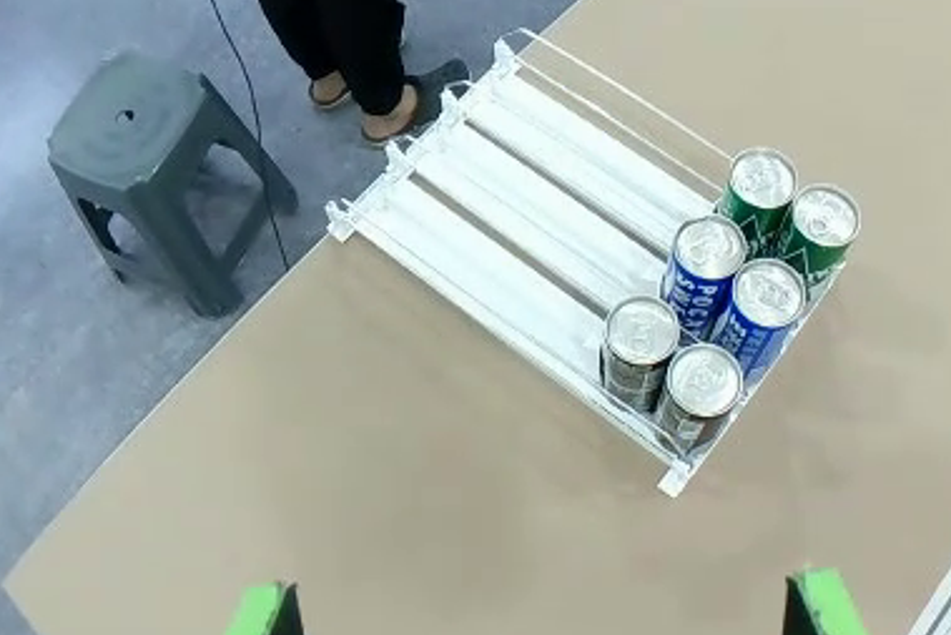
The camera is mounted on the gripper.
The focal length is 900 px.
**Question:** What gripper opening do I need for the dark can seen at column 638, row 330? (Unit: centimetres)
**Answer:** Width-wise, the dark can seen at column 638, row 330 comes in at 4.6 cm.

**Question:** What's the straight distance from the dark can seen at column 638, row 330 over to the blue beverage can seen at column 711, row 249? (Unit: centimetres)
**Answer:** A string stretched from the dark can seen at column 638, row 330 to the blue beverage can seen at column 711, row 249 would measure 7.6 cm.

